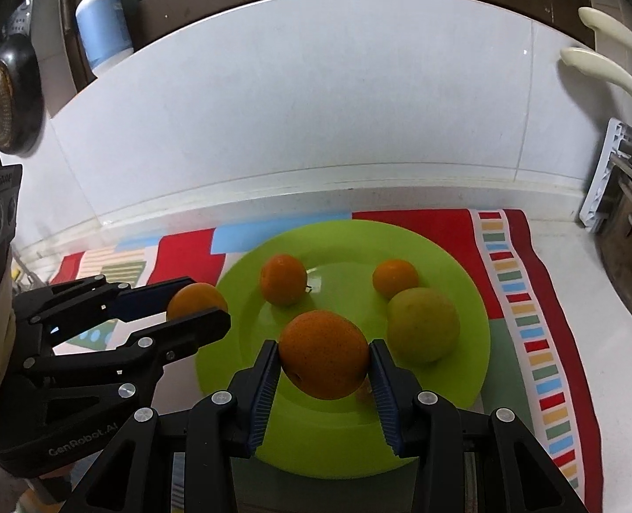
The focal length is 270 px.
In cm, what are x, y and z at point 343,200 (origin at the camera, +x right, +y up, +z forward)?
(2.9, 5.9, 27.8)

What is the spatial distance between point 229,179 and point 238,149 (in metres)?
0.04

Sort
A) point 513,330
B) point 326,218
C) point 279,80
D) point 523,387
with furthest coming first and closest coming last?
point 326,218
point 279,80
point 513,330
point 523,387

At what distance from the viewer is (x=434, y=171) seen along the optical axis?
259 mm

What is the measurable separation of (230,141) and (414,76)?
0.629ft

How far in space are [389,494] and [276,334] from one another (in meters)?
0.14

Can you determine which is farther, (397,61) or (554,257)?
(554,257)

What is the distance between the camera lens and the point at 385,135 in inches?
9.54

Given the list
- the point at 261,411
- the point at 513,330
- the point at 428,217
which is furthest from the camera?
the point at 428,217

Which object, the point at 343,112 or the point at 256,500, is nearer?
the point at 256,500

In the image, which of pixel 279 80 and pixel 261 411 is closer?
pixel 261 411

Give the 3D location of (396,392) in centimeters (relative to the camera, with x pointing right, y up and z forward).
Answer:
(2.5, -4.3, 7.5)

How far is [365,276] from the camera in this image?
0.23m

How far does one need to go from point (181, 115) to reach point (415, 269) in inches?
10.65

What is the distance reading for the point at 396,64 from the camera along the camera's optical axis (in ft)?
0.62

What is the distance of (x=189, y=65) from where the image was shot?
19.3 centimetres

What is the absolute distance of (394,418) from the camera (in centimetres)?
6.7

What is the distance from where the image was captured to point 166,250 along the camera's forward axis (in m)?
0.30

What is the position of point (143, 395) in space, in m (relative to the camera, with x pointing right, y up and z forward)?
(-0.062, -0.048, 0.073)

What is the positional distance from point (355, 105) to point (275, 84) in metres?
0.08

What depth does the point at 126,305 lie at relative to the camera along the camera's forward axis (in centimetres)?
12.7

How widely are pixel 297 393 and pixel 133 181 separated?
0.32 meters

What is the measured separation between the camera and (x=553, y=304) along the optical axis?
175mm
